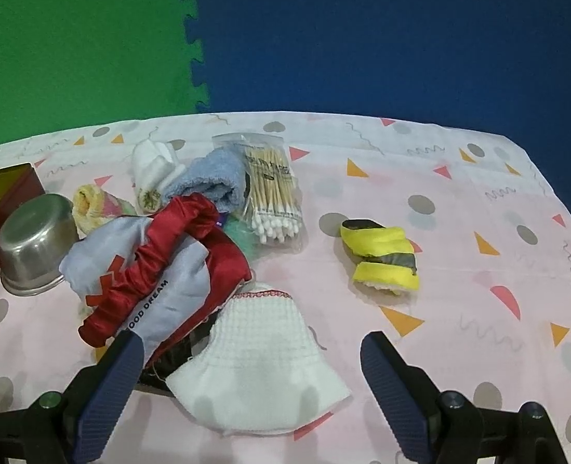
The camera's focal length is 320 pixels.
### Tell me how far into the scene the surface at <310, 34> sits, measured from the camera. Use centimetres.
39.7 cm

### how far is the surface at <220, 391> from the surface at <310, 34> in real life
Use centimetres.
44.9 cm

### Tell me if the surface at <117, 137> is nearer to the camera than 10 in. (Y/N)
N

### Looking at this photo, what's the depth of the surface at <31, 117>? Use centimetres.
46.6 cm

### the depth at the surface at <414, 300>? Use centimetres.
23.5 cm

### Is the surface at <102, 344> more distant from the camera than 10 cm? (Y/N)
Y

